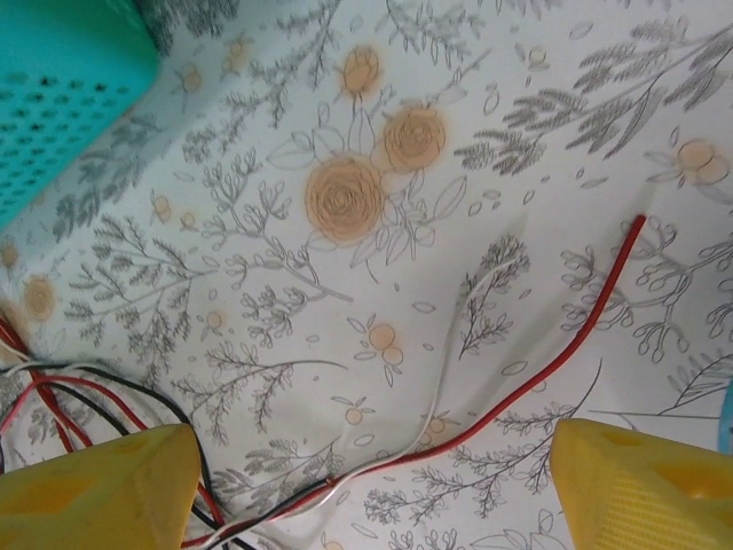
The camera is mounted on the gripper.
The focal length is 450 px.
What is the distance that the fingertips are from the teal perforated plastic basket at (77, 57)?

19.0 cm

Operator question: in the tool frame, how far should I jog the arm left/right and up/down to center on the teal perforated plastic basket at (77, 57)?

11.7 cm left / 7.5 cm up

